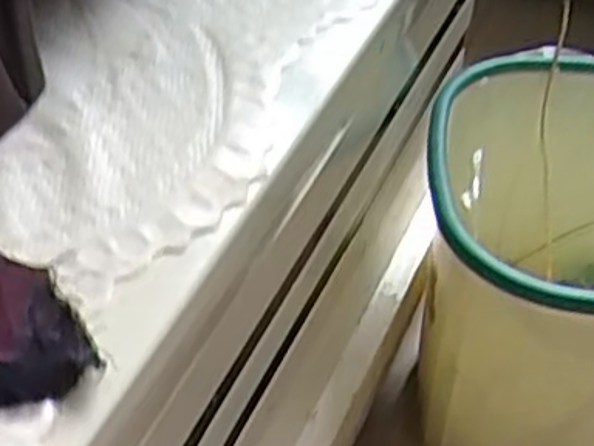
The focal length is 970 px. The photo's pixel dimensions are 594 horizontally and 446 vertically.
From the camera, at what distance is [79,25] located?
1.020ft

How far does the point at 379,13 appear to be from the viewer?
32.1 cm

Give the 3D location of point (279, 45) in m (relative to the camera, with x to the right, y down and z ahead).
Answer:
(-0.006, -0.055, 0.303)

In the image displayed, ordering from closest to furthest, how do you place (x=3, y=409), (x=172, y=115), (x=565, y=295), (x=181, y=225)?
(x=3, y=409) < (x=181, y=225) < (x=172, y=115) < (x=565, y=295)

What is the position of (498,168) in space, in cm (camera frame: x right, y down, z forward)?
(14.7, -4.0, 73.4)

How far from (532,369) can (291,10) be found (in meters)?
0.372

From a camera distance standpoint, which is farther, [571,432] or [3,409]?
[571,432]

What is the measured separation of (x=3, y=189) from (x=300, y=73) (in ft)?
0.320

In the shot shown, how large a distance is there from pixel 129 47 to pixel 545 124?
46.8 centimetres

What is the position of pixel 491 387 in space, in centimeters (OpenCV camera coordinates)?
(12.7, 10.9, 65.4)

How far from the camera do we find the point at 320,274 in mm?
538

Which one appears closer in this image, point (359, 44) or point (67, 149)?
point (67, 149)

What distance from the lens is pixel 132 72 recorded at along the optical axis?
0.956 feet

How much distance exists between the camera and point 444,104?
67.2 centimetres

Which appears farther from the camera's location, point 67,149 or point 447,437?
point 447,437

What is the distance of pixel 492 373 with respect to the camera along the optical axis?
2.110 ft

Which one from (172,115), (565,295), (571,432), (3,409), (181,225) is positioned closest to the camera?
(3,409)

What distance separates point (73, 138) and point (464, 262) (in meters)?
0.385

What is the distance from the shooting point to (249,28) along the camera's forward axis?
30.8 centimetres

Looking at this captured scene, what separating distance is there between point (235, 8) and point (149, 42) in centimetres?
3.5

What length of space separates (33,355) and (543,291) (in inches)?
16.84

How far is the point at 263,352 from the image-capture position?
1.603 feet

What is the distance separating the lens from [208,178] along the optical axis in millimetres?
259
